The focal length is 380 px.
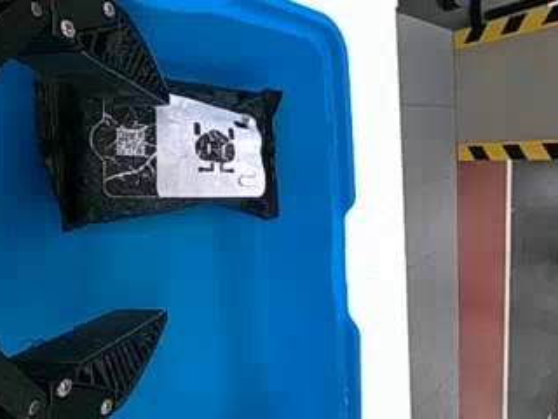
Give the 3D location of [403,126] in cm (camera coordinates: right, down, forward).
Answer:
(60.0, -39.8, 177.2)

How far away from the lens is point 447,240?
212.3cm

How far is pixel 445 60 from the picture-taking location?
198.4 cm

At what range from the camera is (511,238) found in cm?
289.1

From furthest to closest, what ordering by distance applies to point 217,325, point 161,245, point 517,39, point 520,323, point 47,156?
point 520,323 > point 517,39 > point 217,325 > point 161,245 > point 47,156

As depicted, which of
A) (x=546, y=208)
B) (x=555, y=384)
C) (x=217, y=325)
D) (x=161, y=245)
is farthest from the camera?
(x=555, y=384)

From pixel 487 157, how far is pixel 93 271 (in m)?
2.217

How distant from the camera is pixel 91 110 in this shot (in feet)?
0.613

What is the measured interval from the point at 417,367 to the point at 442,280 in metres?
0.501

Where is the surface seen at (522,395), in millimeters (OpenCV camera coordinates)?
(2241, 1716, 3307)

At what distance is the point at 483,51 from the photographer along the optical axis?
1.921 meters

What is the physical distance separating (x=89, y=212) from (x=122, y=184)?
2.2 cm

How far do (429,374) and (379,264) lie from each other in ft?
6.694

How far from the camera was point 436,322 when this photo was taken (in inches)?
82.67

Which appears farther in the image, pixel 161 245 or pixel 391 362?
pixel 391 362

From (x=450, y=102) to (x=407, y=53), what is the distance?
18.89 inches

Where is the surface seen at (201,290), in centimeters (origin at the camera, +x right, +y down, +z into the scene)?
(-5.3, 5.6, 26.4)

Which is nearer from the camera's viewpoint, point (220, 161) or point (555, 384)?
point (220, 161)

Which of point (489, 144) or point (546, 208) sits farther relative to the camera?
point (546, 208)

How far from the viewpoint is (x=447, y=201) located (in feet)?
6.868

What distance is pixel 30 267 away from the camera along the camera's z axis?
20.1 cm

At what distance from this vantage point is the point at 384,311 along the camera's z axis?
1.367ft

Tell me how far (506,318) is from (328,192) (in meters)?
3.323
